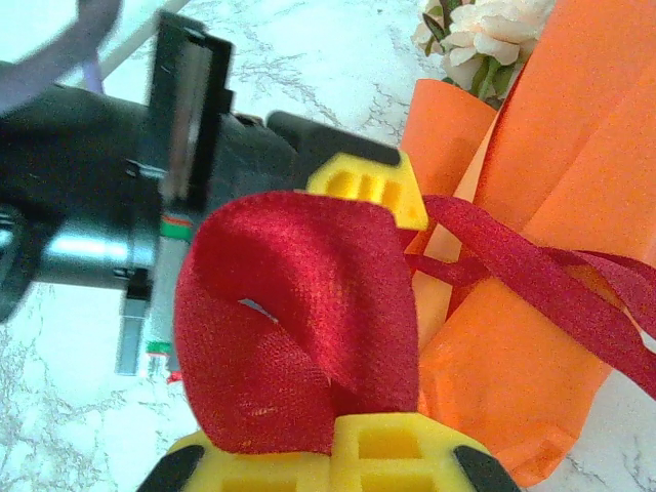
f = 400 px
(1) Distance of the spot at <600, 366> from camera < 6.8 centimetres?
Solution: no
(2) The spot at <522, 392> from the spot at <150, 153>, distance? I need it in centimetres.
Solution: 14.7
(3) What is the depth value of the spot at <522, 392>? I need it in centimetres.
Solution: 14.8
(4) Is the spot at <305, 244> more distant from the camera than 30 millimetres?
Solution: yes
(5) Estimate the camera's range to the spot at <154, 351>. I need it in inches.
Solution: 4.3
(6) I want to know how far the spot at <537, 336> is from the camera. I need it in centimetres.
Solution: 14.7
